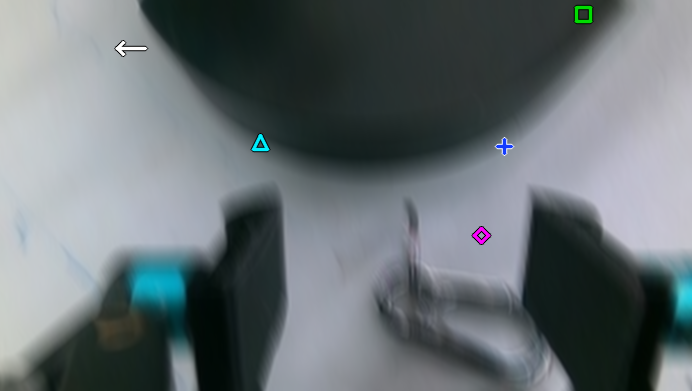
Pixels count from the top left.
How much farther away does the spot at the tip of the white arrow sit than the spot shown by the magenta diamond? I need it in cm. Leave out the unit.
3
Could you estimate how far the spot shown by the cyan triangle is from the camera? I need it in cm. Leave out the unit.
16
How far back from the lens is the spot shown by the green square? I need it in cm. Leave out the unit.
17
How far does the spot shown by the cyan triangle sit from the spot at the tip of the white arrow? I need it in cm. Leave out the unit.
7
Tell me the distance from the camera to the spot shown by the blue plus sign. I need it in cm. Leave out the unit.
15
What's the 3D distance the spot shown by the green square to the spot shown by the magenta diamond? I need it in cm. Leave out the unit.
9
